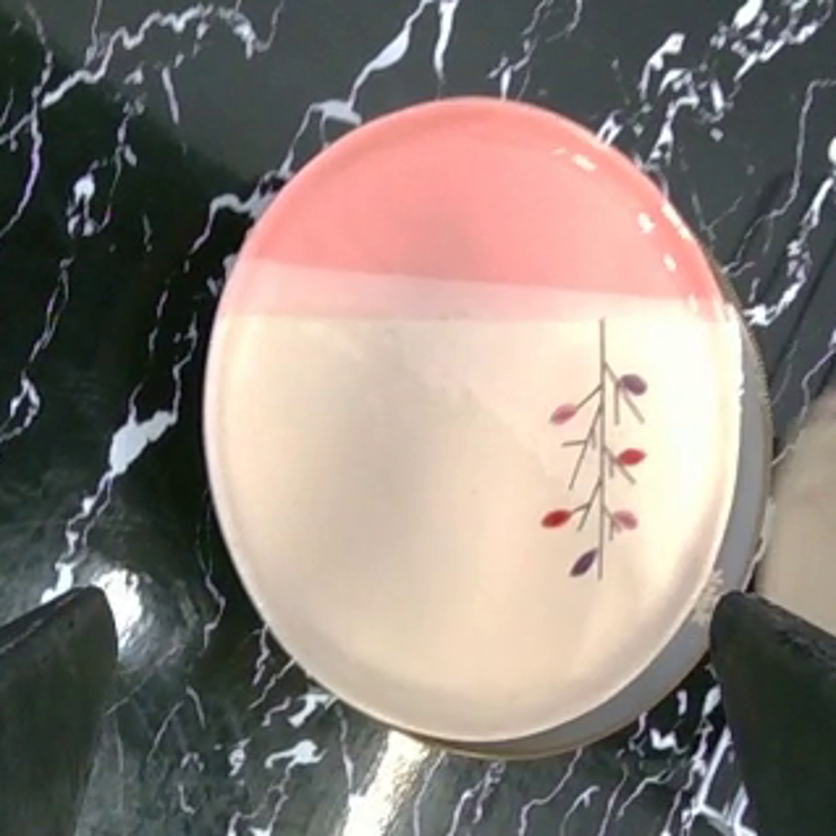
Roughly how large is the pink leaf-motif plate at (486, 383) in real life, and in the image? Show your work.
Real size ≈ 21.1 cm
Opposite edges: (486, 100), (486, 748)
Apparent size = 748 - 100 = 648 px
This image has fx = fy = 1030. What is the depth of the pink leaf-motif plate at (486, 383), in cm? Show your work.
Depth = focal length × real size / apparent size = 1030 × 21.1 / 648 = 33.5 cm
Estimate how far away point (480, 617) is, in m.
0.34
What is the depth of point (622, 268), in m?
0.36
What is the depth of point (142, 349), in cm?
35.0
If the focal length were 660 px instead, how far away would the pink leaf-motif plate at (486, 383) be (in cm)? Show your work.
Depth = focal length × real size / apparent size = 660 × 21.1 / 648 = 21.5 cm
